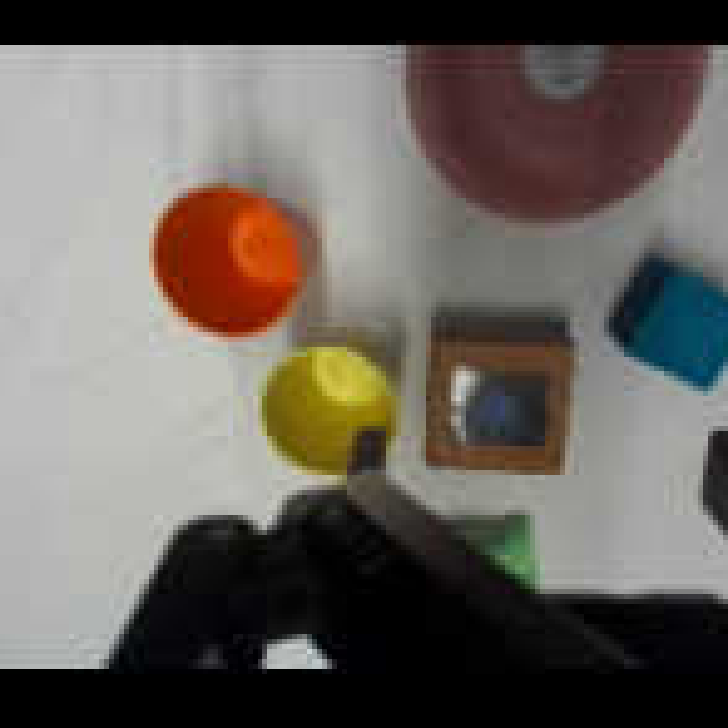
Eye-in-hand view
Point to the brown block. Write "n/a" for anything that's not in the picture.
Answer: <497, 393>
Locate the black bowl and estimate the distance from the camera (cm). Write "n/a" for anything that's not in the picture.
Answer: n/a
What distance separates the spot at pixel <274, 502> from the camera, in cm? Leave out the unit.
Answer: 45.3
